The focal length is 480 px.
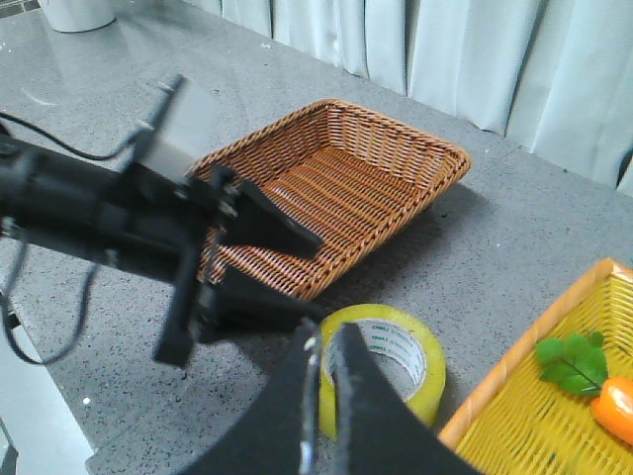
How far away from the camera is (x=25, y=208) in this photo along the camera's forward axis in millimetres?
260

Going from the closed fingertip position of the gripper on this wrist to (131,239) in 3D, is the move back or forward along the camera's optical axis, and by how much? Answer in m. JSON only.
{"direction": "forward", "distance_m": 0.158}

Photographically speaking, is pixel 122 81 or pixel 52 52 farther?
pixel 52 52

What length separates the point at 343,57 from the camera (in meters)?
0.862

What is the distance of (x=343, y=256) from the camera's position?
441mm

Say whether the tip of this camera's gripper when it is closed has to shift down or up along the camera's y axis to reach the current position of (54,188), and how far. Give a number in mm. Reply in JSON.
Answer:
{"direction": "up", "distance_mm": 53}

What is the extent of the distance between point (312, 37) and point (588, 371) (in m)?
0.740

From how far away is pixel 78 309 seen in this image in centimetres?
49.1

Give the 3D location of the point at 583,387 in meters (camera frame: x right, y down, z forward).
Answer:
(0.203, 0.124, 0.378)

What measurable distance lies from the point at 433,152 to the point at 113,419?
0.428 metres

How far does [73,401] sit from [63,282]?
150 millimetres

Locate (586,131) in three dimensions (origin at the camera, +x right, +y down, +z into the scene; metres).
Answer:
(0.317, -0.115, 0.583)

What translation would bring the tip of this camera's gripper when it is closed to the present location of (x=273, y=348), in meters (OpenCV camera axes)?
(-0.044, 0.080, 0.330)

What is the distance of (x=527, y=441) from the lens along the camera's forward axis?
360 mm

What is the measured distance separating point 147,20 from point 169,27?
7.6 cm

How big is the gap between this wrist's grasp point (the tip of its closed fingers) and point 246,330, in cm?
18.0

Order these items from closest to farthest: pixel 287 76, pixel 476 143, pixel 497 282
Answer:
1. pixel 497 282
2. pixel 476 143
3. pixel 287 76

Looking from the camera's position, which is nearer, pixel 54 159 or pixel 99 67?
pixel 54 159

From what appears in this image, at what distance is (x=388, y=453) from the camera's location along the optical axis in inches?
2.57

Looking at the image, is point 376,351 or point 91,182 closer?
point 91,182

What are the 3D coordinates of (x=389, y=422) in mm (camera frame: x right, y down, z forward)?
(10, 29, 73)

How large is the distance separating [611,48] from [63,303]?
0.626 metres

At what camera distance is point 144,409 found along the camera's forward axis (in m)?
0.409

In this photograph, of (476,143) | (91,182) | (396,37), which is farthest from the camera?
(396,37)

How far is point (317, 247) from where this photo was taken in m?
0.352

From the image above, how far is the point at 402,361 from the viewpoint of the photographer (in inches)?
16.79

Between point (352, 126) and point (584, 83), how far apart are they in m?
0.273
